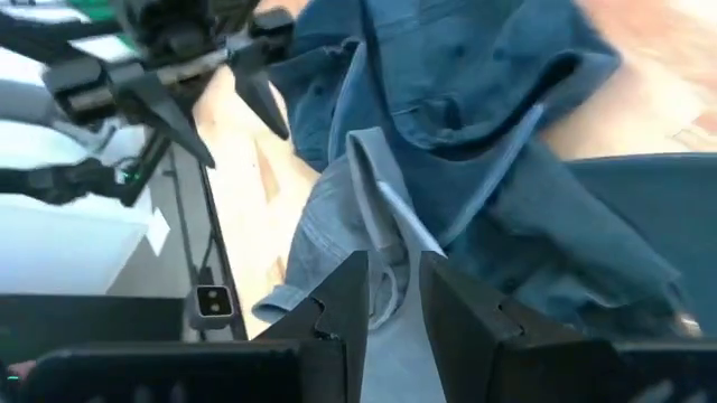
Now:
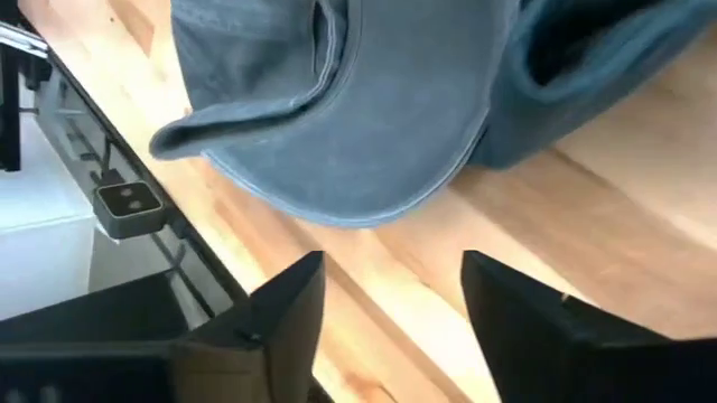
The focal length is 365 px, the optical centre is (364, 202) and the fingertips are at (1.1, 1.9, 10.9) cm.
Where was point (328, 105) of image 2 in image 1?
[388, 332]
